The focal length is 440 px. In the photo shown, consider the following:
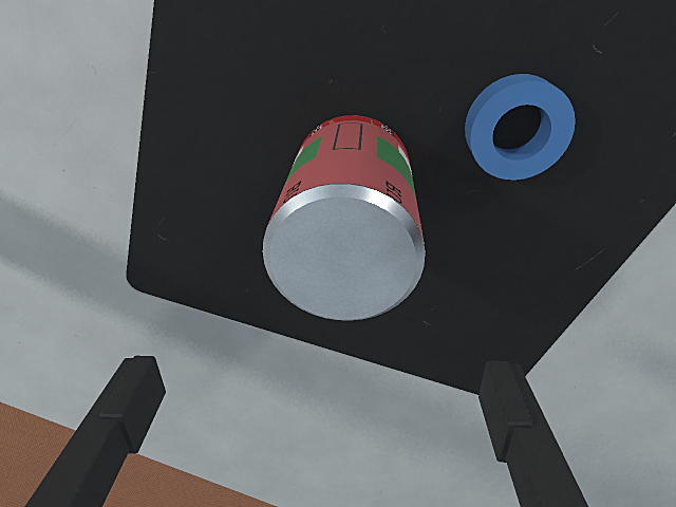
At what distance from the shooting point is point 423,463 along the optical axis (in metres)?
0.462

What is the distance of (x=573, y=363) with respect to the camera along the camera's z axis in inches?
14.65

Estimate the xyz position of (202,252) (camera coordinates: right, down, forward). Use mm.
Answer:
(-103, 0, 336)

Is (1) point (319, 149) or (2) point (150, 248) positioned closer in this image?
(1) point (319, 149)

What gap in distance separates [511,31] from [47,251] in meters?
0.360

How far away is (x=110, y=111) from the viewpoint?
0.930 feet

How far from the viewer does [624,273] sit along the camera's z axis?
0.321m

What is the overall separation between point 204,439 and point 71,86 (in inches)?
14.02

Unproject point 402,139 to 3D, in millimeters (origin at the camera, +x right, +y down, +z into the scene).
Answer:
(41, -71, 279)

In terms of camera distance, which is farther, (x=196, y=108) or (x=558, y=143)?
(x=196, y=108)

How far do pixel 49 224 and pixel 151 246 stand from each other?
78 mm

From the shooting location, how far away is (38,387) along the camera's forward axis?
0.439 metres

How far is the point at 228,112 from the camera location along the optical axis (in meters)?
0.277

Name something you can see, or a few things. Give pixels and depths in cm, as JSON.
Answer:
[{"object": "can", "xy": [346, 223], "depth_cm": 18.8}]

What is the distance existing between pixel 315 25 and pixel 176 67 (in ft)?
0.284

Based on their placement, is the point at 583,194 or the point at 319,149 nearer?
the point at 319,149

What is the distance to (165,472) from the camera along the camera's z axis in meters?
2.071

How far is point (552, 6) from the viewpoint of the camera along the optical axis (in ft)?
0.770
